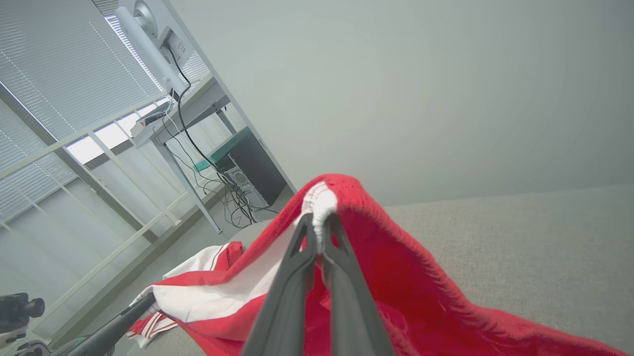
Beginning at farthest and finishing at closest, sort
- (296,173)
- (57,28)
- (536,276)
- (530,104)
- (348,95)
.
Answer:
(57,28) → (296,173) → (348,95) → (530,104) → (536,276)

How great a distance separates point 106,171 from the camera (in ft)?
4.777

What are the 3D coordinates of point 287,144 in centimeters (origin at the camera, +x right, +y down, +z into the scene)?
(-8.7, -9.7, 74.1)

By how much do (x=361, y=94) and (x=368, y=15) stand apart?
0.152 m

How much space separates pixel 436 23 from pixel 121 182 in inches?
72.21

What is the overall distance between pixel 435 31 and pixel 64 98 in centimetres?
186.0

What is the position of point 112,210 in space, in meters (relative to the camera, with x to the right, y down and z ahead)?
(-1.278, 0.218, 1.488)

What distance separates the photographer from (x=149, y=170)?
1605 millimetres

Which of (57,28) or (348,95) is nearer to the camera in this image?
(348,95)

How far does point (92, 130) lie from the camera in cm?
138.7

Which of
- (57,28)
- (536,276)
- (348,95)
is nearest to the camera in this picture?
(536,276)

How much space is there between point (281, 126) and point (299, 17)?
29.1 cm

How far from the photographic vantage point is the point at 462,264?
25.5cm

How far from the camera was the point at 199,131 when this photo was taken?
1.769 meters

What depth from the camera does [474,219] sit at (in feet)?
1.004

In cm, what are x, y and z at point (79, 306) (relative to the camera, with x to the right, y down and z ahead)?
(-141.0, 78.0, 137.7)

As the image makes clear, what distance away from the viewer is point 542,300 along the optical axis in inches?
7.63

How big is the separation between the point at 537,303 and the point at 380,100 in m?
0.439

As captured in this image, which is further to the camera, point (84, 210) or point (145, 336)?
point (84, 210)

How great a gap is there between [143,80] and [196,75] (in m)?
0.968

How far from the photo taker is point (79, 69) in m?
1.344

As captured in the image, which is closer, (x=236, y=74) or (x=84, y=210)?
(x=236, y=74)

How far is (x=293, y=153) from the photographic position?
75.1 centimetres
